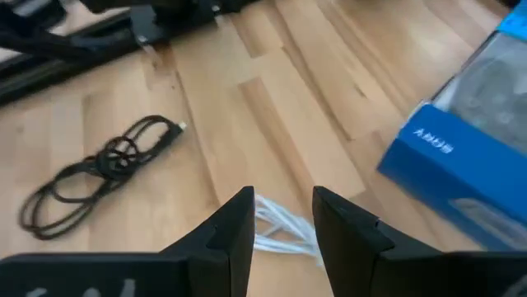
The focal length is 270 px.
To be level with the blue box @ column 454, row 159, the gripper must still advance 0.072 metres.
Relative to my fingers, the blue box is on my right.
